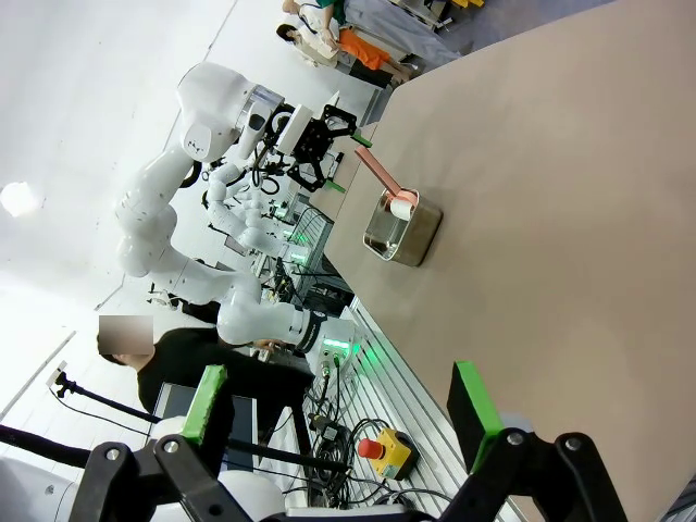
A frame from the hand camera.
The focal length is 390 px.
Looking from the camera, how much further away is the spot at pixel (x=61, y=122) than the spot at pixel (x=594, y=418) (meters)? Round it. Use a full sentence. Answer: The spot at pixel (x=61, y=122) sits deeper in the scene than the spot at pixel (x=594, y=418), by 2.9m.
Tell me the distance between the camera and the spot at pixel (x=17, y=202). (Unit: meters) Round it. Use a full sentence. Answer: The z-distance from the camera to the spot at pixel (x=17, y=202) is 3.2m.
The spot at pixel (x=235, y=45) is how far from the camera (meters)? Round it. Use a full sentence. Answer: The depth at the spot at pixel (x=235, y=45) is 3.6m.
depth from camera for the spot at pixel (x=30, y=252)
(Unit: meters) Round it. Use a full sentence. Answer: The estimated depth of the spot at pixel (x=30, y=252) from the camera is 3.5m.
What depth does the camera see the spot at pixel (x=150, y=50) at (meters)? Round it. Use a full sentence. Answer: From the viewpoint of this photo, the spot at pixel (x=150, y=50) is 3.3m away.
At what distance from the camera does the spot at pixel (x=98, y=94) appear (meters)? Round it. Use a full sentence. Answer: The photo places the spot at pixel (x=98, y=94) at a depth of 3.3m.
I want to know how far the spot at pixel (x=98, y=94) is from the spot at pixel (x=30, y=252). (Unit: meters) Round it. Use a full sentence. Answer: The spot at pixel (x=30, y=252) lies at a distance from the spot at pixel (x=98, y=94) of about 1.9m.
